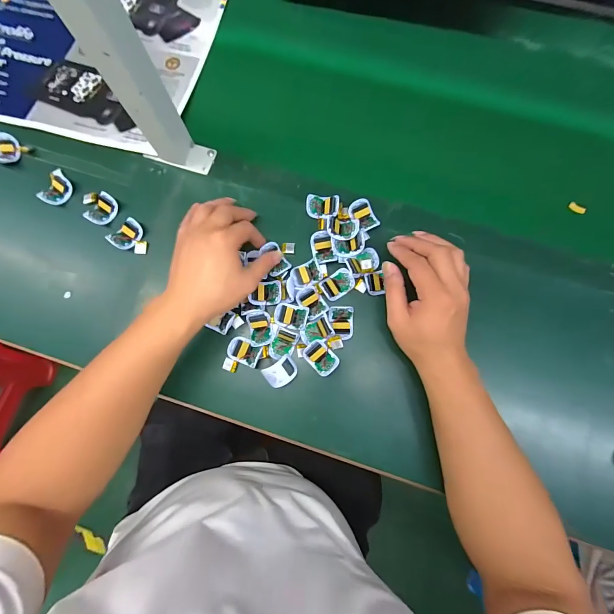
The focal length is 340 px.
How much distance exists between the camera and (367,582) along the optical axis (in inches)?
11.40

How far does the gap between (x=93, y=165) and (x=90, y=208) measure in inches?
2.86

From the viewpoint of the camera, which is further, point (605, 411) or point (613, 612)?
point (613, 612)

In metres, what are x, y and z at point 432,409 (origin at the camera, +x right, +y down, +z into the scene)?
(0.140, 0.114, 0.376)

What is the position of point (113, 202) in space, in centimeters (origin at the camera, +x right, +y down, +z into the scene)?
(-26.2, -14.1, 45.4)

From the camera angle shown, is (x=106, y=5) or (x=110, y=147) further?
(x=110, y=147)

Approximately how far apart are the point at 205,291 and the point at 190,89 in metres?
0.36

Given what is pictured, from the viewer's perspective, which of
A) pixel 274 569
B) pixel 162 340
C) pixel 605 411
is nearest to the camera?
pixel 274 569

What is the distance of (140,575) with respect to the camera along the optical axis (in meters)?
0.23

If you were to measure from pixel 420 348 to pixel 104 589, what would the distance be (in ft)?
1.06

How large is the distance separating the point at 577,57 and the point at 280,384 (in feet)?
2.50

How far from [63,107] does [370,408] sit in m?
0.62

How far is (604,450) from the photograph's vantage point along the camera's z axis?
1.319 feet

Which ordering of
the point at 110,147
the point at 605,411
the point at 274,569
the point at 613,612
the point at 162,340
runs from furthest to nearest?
the point at 613,612
the point at 110,147
the point at 605,411
the point at 162,340
the point at 274,569

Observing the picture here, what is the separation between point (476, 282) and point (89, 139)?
62.1 cm

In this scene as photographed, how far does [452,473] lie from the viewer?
1.201 feet

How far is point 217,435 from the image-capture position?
56.6 centimetres

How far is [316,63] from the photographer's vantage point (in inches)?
23.69

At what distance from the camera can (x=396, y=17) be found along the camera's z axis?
1.925ft

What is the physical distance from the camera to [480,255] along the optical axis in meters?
0.54

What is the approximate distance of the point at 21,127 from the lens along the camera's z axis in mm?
483

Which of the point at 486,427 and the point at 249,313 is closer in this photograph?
the point at 486,427

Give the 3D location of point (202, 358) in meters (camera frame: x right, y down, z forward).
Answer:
(-0.142, 0.070, 0.458)
